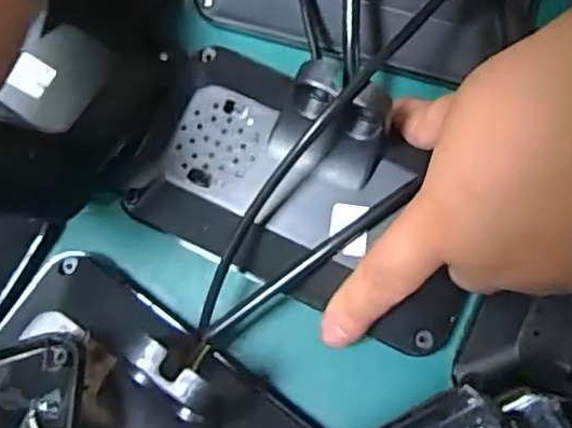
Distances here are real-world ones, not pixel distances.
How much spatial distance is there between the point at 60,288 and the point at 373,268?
13.8 cm

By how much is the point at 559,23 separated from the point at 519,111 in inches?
1.30

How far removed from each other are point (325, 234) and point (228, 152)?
5.5 centimetres

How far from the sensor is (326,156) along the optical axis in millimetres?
275

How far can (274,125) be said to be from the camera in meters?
0.282

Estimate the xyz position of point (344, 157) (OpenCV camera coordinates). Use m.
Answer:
(0.025, -0.025, 0.272)

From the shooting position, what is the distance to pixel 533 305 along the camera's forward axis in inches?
10.40

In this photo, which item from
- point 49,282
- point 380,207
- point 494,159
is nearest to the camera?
point 494,159

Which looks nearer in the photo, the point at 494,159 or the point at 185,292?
the point at 494,159

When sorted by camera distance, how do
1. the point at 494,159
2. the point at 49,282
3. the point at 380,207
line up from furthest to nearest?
the point at 49,282, the point at 380,207, the point at 494,159

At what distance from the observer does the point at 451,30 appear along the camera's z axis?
0.932 feet

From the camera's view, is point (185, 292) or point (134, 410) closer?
point (134, 410)

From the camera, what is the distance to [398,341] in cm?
28.4

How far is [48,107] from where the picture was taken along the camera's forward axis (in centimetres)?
29.4

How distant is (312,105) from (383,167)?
0.134 ft

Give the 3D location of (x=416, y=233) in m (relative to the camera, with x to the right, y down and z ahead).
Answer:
(0.047, 0.006, 0.234)

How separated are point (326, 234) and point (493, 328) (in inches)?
3.10

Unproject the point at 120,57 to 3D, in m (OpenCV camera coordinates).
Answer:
(-0.080, -0.077, 0.311)

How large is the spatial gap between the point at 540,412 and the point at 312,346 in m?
0.116

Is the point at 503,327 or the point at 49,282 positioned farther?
the point at 49,282

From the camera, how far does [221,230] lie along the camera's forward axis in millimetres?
285

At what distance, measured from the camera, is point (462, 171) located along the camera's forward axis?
0.697 feet

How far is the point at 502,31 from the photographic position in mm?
288
